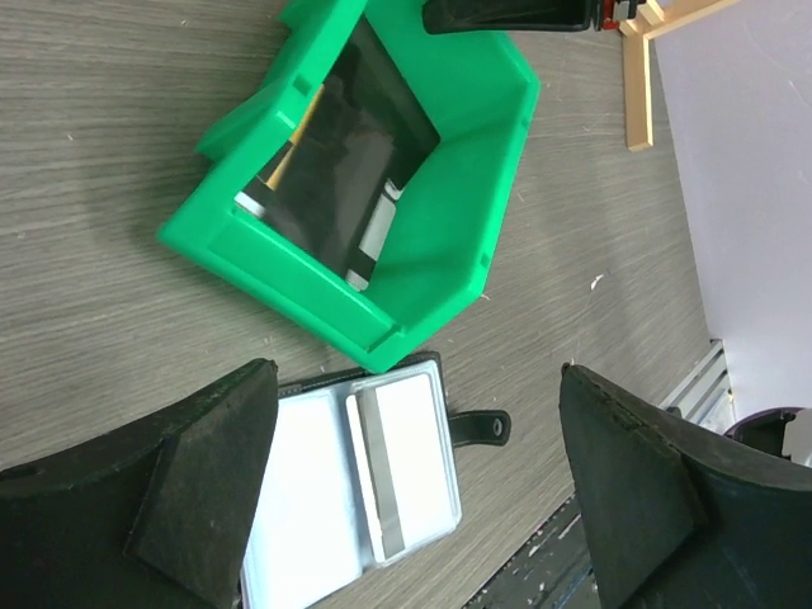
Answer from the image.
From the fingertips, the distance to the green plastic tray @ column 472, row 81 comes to 0.226 m.
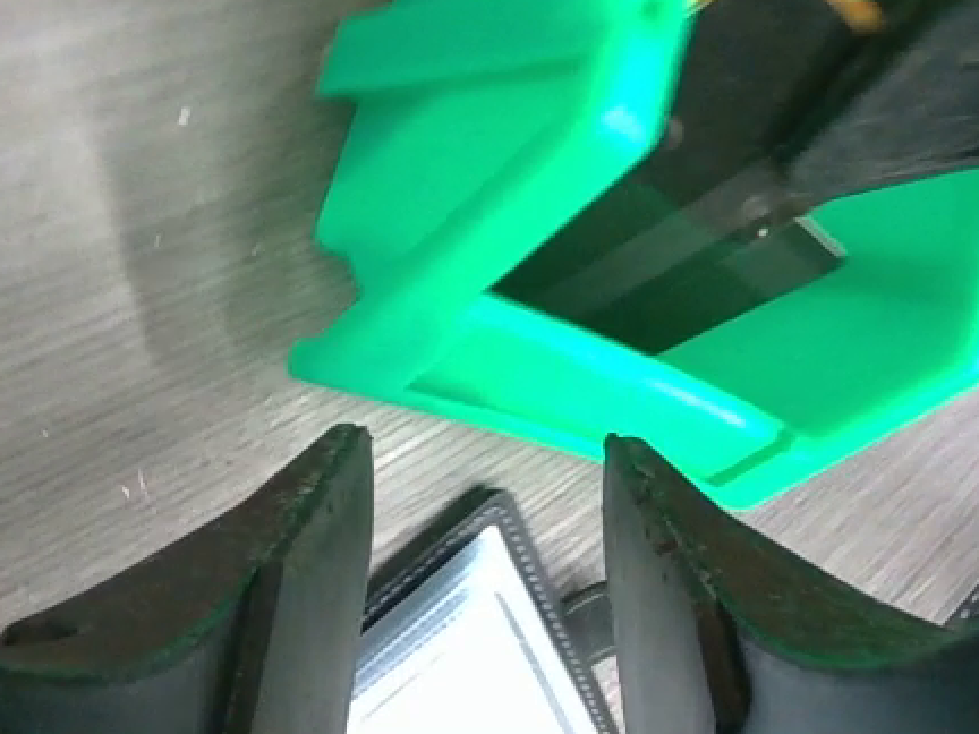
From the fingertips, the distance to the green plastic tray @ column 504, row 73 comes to 0.056 m.
